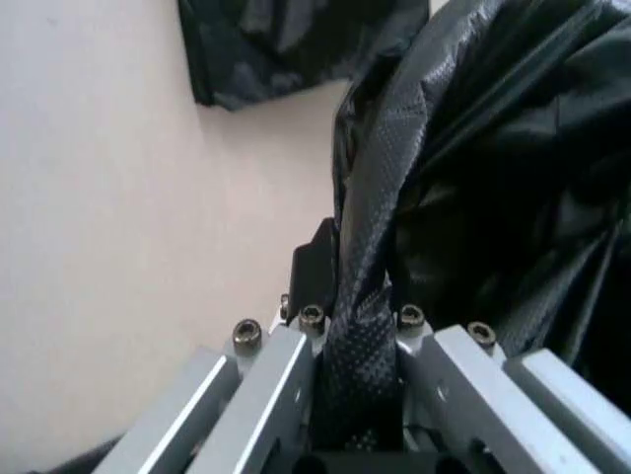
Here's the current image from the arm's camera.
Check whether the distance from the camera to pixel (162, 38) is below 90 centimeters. Yes
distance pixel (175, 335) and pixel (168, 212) 148 millimeters
